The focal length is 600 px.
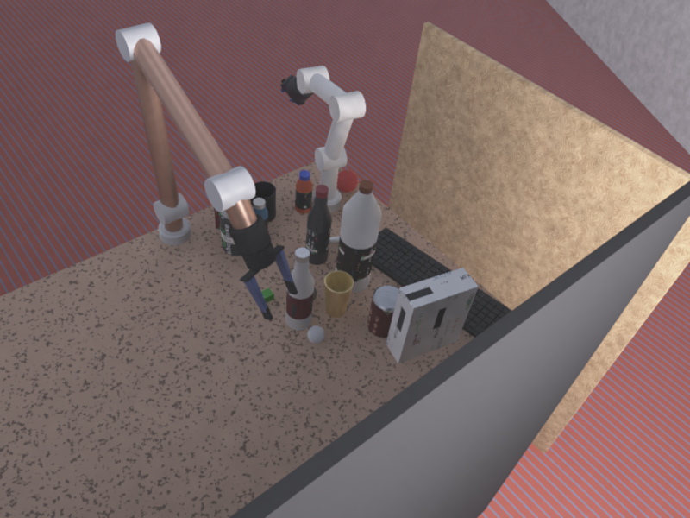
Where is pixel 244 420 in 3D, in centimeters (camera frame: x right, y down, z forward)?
(-20.6, 33.0, 122.4)

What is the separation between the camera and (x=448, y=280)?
126.7cm

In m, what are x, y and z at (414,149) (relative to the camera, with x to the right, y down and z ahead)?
(0.239, -0.376, 2.053)

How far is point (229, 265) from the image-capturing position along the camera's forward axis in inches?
59.35

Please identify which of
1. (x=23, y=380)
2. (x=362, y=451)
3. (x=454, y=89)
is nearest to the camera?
(x=362, y=451)

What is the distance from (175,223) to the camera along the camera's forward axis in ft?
4.924

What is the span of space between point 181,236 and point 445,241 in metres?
0.989

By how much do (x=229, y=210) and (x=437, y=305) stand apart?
1.559 ft

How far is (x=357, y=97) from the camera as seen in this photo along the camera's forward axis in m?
1.382

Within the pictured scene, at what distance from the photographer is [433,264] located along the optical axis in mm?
1551

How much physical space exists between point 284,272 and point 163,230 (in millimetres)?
495

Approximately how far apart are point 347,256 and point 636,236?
0.686 m

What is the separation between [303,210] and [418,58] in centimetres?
63.1

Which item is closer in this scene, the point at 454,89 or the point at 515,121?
the point at 515,121

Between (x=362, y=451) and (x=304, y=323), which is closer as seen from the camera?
(x=362, y=451)

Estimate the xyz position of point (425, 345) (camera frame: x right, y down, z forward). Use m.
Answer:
(0.182, 0.196, 1.349)

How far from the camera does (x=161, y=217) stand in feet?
4.829

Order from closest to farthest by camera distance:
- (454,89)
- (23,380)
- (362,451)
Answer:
(362,451)
(23,380)
(454,89)

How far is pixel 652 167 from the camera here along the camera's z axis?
1416mm

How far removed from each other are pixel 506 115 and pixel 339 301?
75.7 cm

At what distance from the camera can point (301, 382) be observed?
1.297 meters

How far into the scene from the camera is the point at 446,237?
6.956 feet
